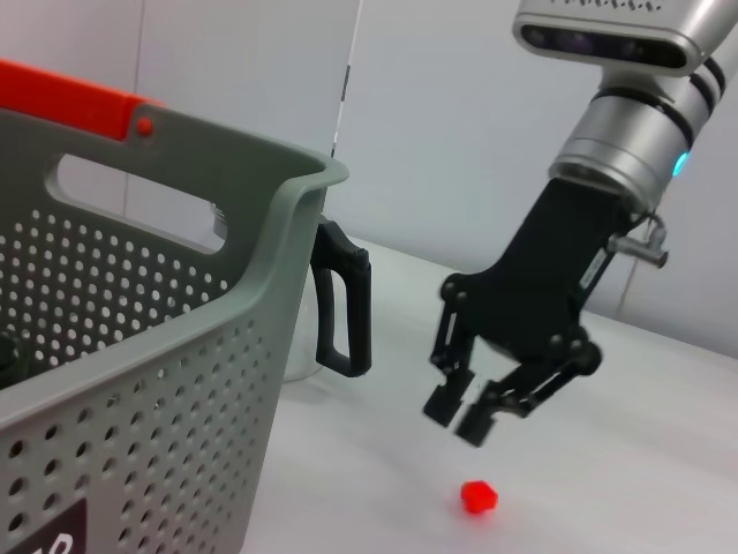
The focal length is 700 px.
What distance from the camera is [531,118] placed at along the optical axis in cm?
81.8

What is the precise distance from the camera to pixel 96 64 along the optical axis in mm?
494

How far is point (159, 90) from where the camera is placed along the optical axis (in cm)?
56.4

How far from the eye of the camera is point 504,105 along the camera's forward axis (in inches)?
32.48

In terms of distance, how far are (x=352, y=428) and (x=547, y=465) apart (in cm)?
13.6

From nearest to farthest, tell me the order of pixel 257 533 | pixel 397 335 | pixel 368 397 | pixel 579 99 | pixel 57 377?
pixel 57 377, pixel 257 533, pixel 368 397, pixel 397 335, pixel 579 99

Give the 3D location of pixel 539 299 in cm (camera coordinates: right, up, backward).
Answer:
(9.3, -0.9, -37.0)

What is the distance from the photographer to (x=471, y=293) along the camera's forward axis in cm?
39.0

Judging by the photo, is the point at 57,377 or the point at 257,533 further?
the point at 257,533

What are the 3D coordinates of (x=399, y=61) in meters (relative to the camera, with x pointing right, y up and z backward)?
(0.045, 0.267, -0.855)

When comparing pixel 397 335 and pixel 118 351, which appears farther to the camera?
pixel 397 335

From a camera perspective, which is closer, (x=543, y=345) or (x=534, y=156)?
(x=543, y=345)

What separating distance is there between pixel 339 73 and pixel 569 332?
0.587 metres

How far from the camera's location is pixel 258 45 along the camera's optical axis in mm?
678

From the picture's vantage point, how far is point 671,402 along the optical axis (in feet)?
2.069

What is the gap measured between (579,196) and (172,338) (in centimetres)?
24.8

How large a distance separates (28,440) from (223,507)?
133mm

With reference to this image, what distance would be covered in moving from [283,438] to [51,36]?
29.5 centimetres

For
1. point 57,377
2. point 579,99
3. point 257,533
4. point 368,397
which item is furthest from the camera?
point 579,99

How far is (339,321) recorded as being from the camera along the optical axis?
0.605m

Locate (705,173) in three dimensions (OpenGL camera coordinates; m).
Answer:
(0.369, 0.117, -0.765)

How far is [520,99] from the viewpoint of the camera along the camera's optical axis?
817mm

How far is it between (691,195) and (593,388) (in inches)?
11.35
